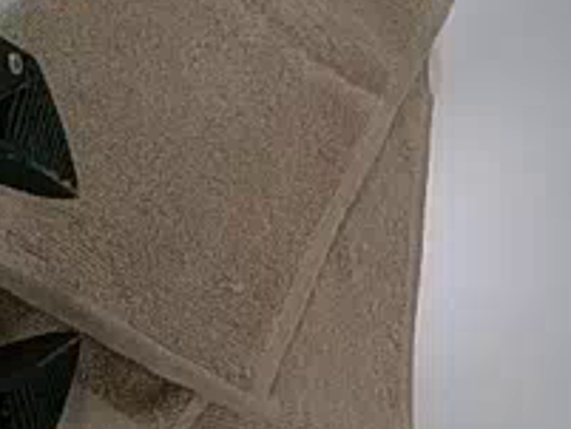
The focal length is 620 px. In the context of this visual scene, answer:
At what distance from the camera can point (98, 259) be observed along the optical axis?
9.14 inches

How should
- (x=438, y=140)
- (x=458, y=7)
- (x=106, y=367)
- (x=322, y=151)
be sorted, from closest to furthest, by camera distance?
(x=106, y=367), (x=322, y=151), (x=438, y=140), (x=458, y=7)

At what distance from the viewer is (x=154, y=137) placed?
0.267 metres

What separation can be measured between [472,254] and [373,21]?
14.3 centimetres

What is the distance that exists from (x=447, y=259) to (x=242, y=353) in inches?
5.36

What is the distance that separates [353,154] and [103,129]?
122 millimetres

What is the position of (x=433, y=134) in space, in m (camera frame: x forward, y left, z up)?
(0.360, -0.085, 0.046)

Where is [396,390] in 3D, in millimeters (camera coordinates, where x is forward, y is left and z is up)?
(272, -50, -79)

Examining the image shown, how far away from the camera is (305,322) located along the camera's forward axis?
268mm

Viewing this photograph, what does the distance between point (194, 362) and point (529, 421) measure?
184 millimetres

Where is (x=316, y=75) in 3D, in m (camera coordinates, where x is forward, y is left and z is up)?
(0.326, -0.016, 0.072)

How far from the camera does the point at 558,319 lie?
34.6 cm

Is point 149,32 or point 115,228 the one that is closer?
point 115,228

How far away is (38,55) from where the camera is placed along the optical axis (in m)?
0.261

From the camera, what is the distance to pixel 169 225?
0.827 feet

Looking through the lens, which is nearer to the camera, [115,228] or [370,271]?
[115,228]

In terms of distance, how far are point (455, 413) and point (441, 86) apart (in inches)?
7.78

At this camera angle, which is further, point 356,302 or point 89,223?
point 356,302

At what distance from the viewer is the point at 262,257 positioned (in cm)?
26.5

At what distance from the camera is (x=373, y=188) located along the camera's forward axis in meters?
0.315

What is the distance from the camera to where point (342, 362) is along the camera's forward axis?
0.266m

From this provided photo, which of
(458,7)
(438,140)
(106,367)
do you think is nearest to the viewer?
(106,367)

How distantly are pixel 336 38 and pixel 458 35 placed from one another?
4.44 inches
